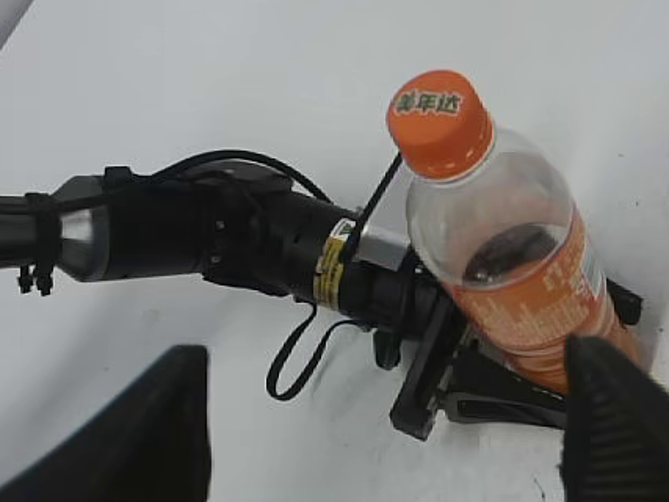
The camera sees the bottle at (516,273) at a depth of 9.7 inches.
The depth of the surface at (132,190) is 15.5 inches.
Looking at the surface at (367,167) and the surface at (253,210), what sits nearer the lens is the surface at (253,210).
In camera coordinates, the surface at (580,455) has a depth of 4.2 inches.
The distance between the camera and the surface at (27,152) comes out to 30.5 inches.
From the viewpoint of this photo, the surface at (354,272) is 15.4 inches away.
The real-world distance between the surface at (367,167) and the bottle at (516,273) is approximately 12.4 inches.
